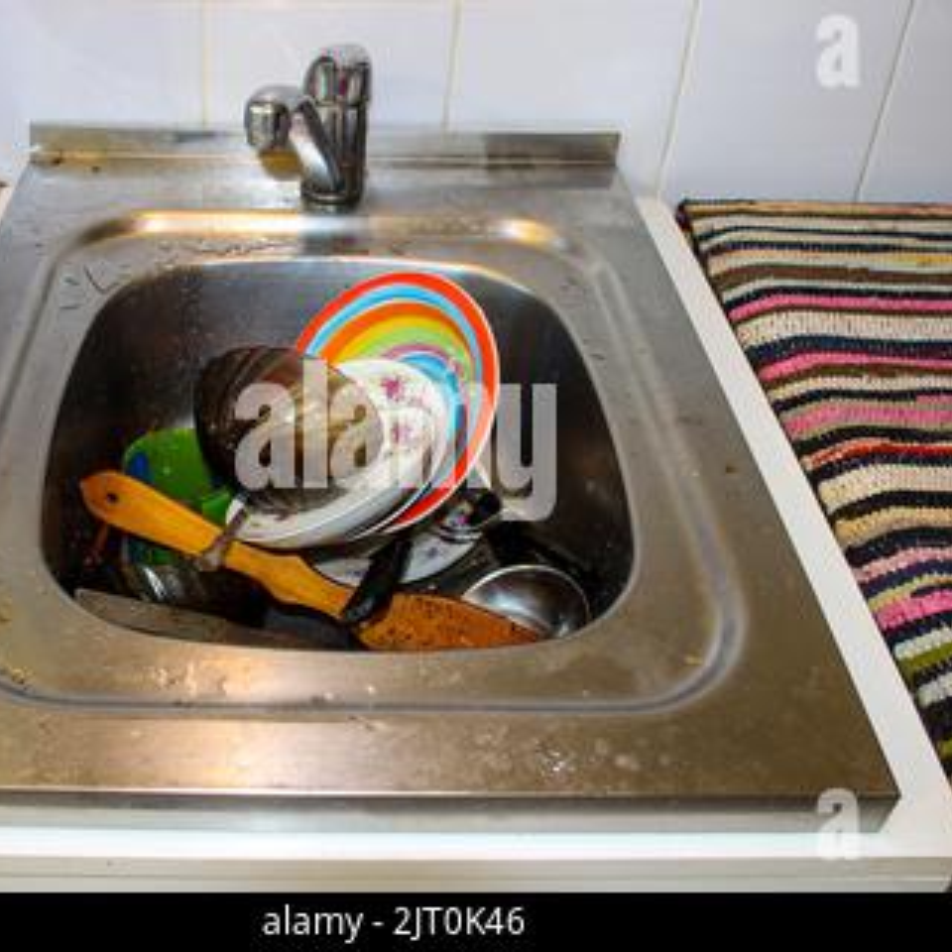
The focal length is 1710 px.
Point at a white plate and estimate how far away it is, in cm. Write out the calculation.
Pixel: (385, 474)
Edges: (293, 548), (435, 385)
Size in pixels = √((435 − 293)² + (548 − 385)²) = 216 px
Actual size ≈ 12.8 cm
Depth = focal length × actual size / size in pixels = 1710 × 12.8 / 216 = 101.3 cm
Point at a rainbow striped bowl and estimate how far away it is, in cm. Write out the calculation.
Pixel: (426, 346)
Edges: (379, 278), (471, 471)
Size in pixels = √((471 − 379)² + (471 − 278)²) = 214 px
Actual size ≈ 13.6 cm
Depth = focal length × actual size / size in pixels = 1710 × 13.6 / 214 = 108.7 cm
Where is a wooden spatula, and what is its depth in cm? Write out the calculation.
Pixel: (296, 575)
Edges: (81, 486), (534, 641)
Size in pixels = √((534 − 81)² + (641 − 486)²) = 479 px
Actual size ≈ 27.2 cm
Depth = focal length × actual size / size in pixels = 1710 × 27.2 / 479 = 97.1 cm
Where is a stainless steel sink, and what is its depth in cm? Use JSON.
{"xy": [322, 721], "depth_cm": 78.7}
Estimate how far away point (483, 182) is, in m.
1.166
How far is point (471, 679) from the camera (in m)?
0.811
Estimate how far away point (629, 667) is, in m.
0.821
